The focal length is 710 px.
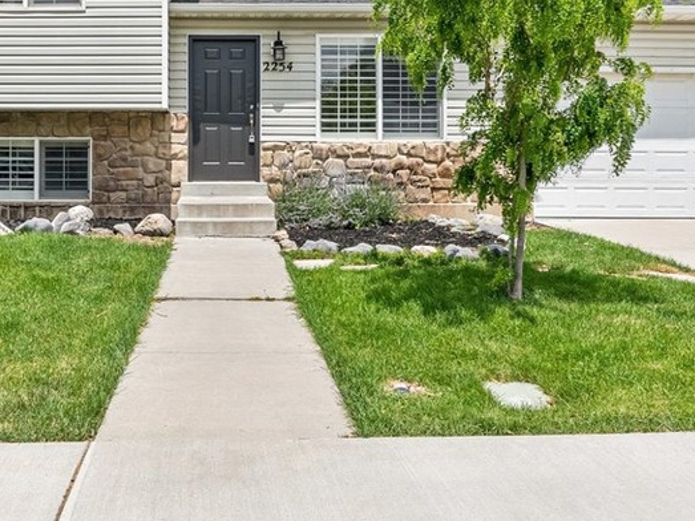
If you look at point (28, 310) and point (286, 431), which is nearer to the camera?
point (286, 431)

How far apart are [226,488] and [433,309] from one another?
2.99 meters

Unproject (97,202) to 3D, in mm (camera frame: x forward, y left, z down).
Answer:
(10032, 3635, -846)

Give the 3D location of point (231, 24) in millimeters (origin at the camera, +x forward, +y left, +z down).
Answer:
(10221, 1738, -3536)

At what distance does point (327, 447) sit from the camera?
3117mm

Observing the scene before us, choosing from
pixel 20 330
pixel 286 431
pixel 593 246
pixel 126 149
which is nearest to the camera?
pixel 286 431

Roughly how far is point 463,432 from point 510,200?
2581 mm

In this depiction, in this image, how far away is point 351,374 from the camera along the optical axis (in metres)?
4.04

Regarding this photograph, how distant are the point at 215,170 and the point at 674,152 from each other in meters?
7.15

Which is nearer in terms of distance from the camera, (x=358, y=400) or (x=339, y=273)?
(x=358, y=400)

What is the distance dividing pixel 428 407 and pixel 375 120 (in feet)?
25.2

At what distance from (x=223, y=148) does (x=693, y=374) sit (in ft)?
25.3

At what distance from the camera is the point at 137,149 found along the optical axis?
10.0 metres

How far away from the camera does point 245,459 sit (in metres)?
2.98

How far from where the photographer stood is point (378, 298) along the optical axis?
5.75 metres

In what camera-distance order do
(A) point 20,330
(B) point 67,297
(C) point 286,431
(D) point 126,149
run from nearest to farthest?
1. (C) point 286,431
2. (A) point 20,330
3. (B) point 67,297
4. (D) point 126,149

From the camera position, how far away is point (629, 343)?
15.3ft

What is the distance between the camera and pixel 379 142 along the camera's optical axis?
1068cm

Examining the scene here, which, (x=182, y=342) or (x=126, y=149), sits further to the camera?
(x=126, y=149)

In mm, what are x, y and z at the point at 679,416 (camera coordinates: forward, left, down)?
(3543, -1561, 723)

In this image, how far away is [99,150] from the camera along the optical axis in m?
9.97

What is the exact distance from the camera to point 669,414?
3574mm

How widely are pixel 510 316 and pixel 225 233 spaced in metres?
4.68
